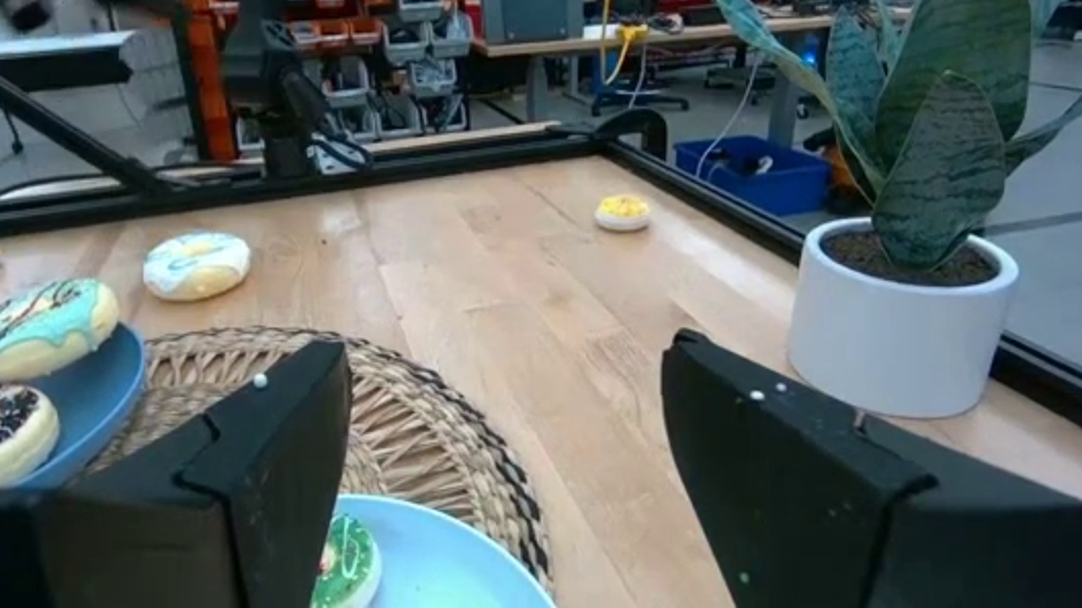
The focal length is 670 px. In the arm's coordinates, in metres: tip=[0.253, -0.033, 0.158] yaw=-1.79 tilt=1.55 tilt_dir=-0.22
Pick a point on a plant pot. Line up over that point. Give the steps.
Plant pot: at (892, 340)
Where the gripper would land: below the picture
Error right in the picture ≈ 0.203 m
Error up in the picture ≈ 0.193 m
Picture right, in the arm's axes = (cos(yaw), sin(yaw)) = (cos(-1.79), sin(-1.79)) = (-0.217, -0.976)
Picture up, in the arm's axes = (-sin(yaw), cos(yaw)) = (0.976, -0.217)
Move = error right × picture right + error up × picture up = 0.203 × (-0.217, -0.976) + 0.193 × (0.976, -0.217) = (0.144, -0.240) m
Target = tip + move = (0.253, -0.033) + (0.144, -0.240) = (0.397, -0.273) m
Distance to move = √(0.144² + (-0.240)²) = 0.280 m
Lined up to begin with (within 0.02 m)? 0.280 ≥ 0.02, so no
